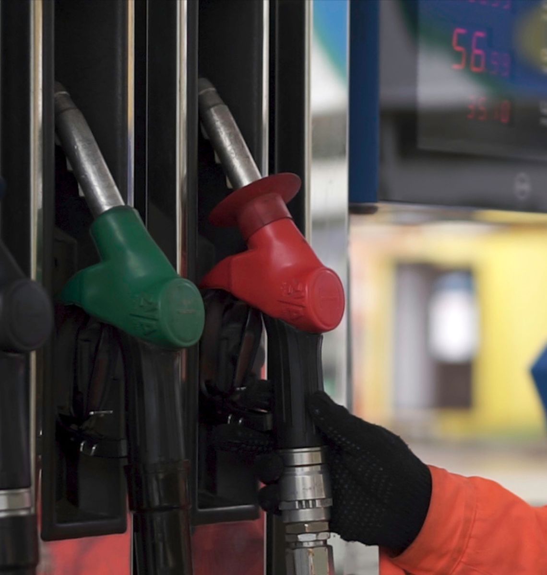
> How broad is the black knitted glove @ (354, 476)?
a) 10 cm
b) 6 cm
a
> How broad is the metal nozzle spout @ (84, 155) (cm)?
3 cm
